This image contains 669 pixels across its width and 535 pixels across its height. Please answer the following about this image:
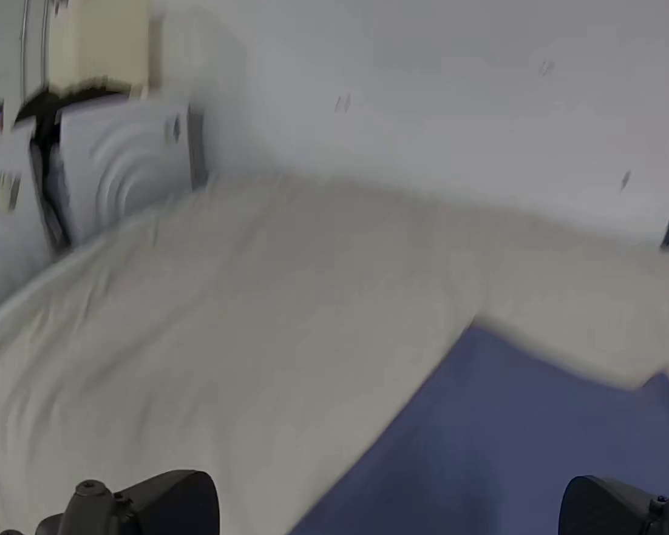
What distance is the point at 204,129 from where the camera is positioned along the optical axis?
4.492 feet

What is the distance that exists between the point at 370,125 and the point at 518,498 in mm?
1131

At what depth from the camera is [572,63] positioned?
775 mm

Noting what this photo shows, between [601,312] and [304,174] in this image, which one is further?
[304,174]

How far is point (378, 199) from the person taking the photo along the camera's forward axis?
96.6 cm

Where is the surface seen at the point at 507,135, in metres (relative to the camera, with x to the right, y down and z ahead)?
(0.525, -0.436, 0.957)

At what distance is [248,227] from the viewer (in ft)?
2.511

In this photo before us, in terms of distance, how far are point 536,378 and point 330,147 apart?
1062 mm

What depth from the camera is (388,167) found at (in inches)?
45.54

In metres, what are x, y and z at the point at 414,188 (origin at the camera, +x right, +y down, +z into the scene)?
(0.268, -0.276, 1.149)

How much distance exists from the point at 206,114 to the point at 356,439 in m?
1.433

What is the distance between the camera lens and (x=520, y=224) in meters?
0.847

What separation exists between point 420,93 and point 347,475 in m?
1.088

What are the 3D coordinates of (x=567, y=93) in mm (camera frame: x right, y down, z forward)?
(681, -572, 823)

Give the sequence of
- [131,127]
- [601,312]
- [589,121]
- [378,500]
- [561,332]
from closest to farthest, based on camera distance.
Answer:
[378,500]
[561,332]
[601,312]
[589,121]
[131,127]

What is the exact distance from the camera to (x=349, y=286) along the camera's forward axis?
0.534 m

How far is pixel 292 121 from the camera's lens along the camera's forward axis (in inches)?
48.02

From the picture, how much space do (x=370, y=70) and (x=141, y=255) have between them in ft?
2.904

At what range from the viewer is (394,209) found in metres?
0.892

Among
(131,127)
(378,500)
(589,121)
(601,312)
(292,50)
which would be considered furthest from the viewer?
(292,50)

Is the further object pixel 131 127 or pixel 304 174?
pixel 304 174

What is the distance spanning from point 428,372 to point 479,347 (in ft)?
0.267
